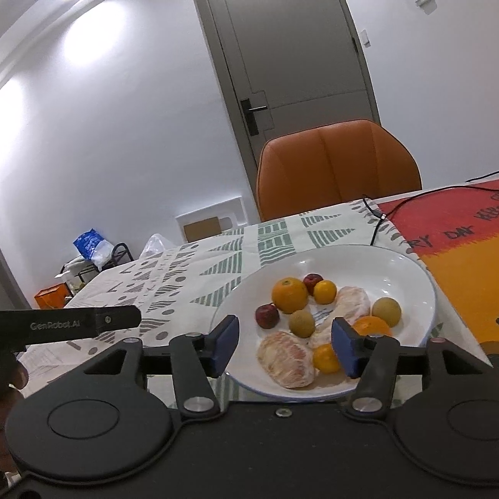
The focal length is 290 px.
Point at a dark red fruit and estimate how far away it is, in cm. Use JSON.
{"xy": [267, 316], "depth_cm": 28.2}
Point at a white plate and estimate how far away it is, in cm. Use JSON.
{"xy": [399, 265], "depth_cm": 27.2}
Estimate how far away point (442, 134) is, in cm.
97.1
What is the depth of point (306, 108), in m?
1.550
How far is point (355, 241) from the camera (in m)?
0.413
